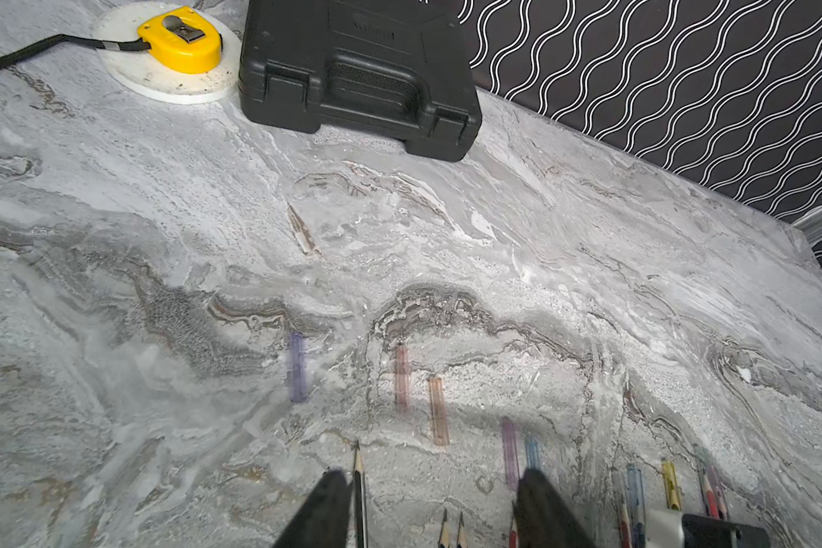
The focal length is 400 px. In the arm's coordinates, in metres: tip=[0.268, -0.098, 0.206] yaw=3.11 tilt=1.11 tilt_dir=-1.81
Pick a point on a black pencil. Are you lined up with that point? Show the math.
Black pencil: at (359, 469)
Going straight down, the gripper lands at: (314, 534)
Offset right in the image ≈ 0.023 m
Offset up in the image ≈ 0.034 m
Image right, in the arm's axes = (cos(yaw), sin(yaw)) = (cos(3.11), sin(3.11)) = (-1.000, 0.032)
Image up, in the arm's axes = (-sin(yaw), cos(yaw)) = (-0.032, -1.000)
Move = offset right × image right + offset up × image up = 0.023 × (-1.000, 0.032) + 0.034 × (-0.032, -1.000) = (-0.024, -0.033) m
New position = tip + move = (0.268, -0.098) + (-0.024, -0.033) = (0.244, -0.131) m
Distance to move = √((-0.024)² + (-0.033)²) = 0.041 m
Lined up (within 0.02 m)? 0.041 ≥ 0.02, so no
